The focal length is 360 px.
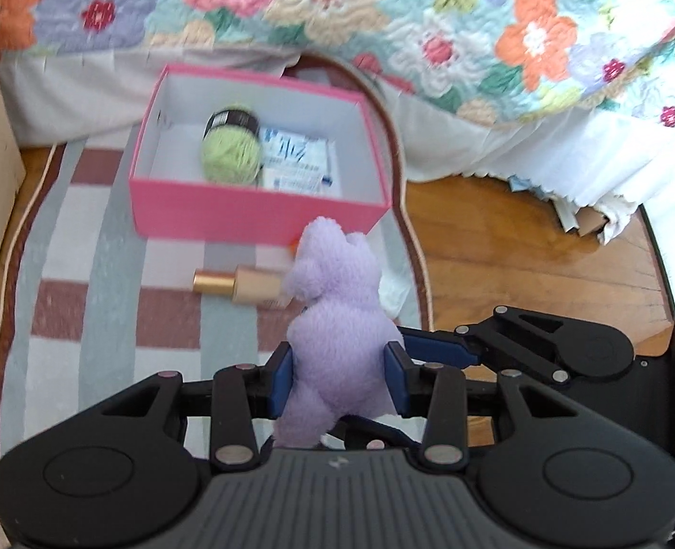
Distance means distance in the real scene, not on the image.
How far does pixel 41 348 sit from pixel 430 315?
0.491 m

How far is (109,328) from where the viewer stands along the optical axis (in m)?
0.315

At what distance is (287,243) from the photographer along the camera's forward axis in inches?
17.12

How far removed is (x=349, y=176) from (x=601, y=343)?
1.344ft

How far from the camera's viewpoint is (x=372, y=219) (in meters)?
0.409

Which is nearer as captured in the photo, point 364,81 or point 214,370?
point 214,370

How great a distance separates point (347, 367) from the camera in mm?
133

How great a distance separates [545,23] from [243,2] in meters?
0.433

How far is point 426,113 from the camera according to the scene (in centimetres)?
48.8

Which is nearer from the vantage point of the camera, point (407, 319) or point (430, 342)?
point (430, 342)

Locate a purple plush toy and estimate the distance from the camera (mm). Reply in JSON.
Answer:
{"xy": [333, 336], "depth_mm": 138}

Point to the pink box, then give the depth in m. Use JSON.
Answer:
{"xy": [256, 213], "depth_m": 0.364}

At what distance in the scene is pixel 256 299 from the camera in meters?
0.378

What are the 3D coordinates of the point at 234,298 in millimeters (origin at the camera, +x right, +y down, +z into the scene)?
(-109, 25, 370)

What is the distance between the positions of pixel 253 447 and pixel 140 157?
14.15 inches

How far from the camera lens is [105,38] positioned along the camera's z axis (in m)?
0.304

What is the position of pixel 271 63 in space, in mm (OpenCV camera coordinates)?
(-101, -324, 474)

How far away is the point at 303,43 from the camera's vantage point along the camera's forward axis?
1.377ft

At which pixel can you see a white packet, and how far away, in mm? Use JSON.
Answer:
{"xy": [294, 162], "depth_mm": 486}

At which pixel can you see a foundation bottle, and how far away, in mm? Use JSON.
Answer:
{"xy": [238, 284], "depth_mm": 365}

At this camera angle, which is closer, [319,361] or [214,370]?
[319,361]

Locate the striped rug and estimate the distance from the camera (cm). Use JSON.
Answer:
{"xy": [95, 279], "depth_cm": 32.8}
